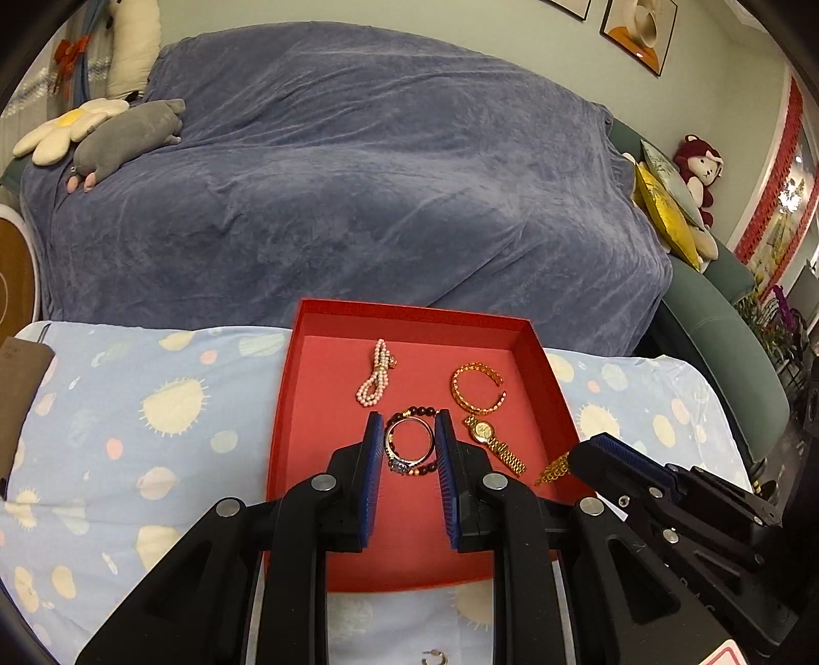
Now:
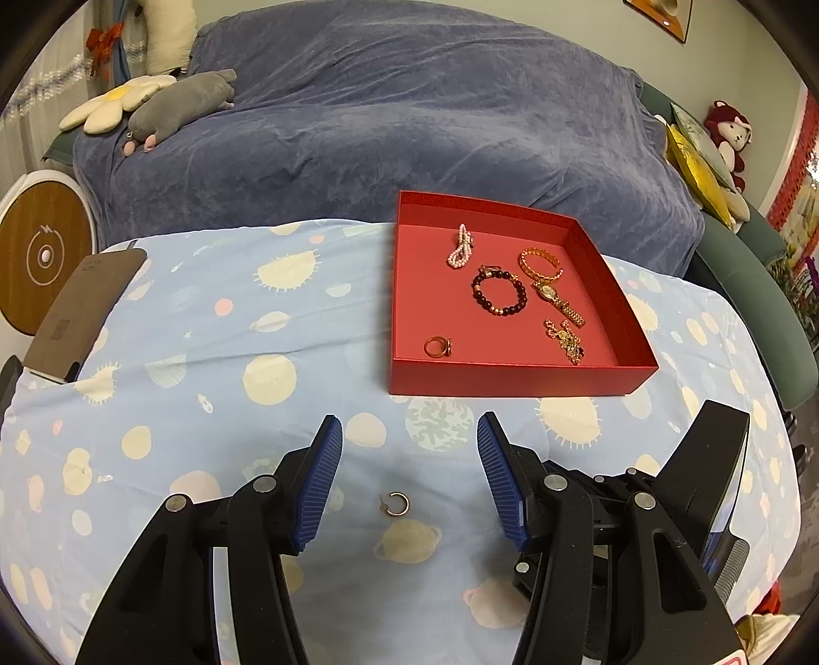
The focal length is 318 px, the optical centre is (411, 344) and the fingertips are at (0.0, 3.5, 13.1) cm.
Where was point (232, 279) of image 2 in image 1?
[122, 411]
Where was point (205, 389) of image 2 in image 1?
[107, 548]
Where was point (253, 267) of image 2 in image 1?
[140, 398]
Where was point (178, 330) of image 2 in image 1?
[77, 468]
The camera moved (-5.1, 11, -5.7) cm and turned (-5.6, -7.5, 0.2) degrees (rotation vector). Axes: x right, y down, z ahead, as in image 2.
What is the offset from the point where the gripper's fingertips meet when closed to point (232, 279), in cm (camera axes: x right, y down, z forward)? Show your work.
Same point in image 1: (122, 411)
Lens distortion: too large to triangulate
Estimated depth ≈ 29.1 cm
Right of the camera ≈ -18.8 cm
Down from the camera ≈ -6.8 cm
From the fingertips = (right, down, depth) - fingertips = (-18.8, -6.8, 29.1) - (0.0, 3.5, 13.1) = (-18.8, -10.3, 16.0) cm
Would closing now pinch that exact spot? no
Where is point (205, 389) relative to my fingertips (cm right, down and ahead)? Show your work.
Same point in image 1: (107, 548)
Lens distortion: too large to triangulate
Estimated depth ≈ 21.7 cm
Right of the camera ≈ -16.7 cm
Down from the camera ≈ 3.7 cm
From the fingertips = (right, down, depth) - fingertips = (-16.7, 3.7, 21.7) - (0.0, 3.5, 13.1) = (-16.7, 0.2, 8.6) cm
Would closing now pinch that exact spot? no
